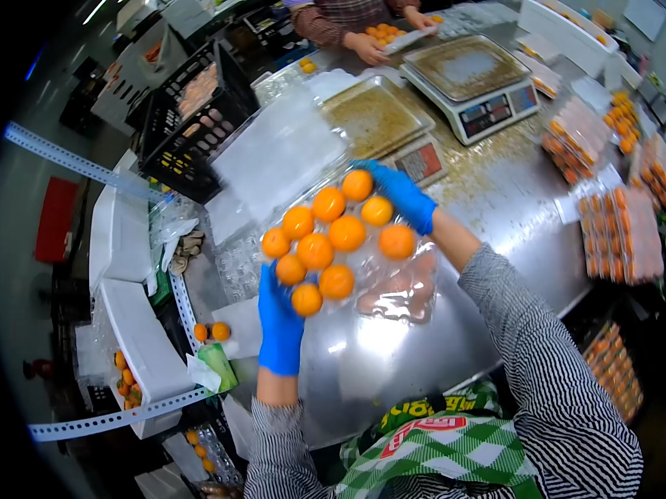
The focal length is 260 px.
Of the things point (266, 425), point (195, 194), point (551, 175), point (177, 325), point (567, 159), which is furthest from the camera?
point (195, 194)

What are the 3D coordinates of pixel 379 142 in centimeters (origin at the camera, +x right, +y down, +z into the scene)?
(9.7, -24.0, 52.8)

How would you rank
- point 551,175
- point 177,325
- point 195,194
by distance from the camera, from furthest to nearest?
point 195,194, point 177,325, point 551,175

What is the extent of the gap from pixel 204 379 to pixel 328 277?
0.527 m

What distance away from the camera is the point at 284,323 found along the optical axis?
0.351 meters

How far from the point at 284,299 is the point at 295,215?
13.2 cm

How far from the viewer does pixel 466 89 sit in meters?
0.486

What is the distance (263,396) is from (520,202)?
676 millimetres

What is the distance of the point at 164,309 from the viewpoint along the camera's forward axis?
702 millimetres

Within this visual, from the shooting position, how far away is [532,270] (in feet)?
1.534

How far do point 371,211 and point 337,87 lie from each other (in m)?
0.590

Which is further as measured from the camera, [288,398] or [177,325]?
[177,325]

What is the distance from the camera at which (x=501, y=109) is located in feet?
1.661

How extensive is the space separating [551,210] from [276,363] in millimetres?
698

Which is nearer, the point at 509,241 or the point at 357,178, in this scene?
the point at 357,178

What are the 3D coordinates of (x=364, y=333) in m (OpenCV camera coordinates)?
(0.069, 0.196, 0.573)

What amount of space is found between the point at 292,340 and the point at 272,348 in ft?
0.105

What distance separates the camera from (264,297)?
14.02 inches

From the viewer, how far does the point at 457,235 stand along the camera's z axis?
1.022 feet

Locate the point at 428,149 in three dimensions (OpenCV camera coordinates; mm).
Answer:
(212, -232, 524)

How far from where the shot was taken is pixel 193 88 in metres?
0.659

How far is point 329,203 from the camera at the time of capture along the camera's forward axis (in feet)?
1.243

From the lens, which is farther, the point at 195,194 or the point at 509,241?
the point at 195,194
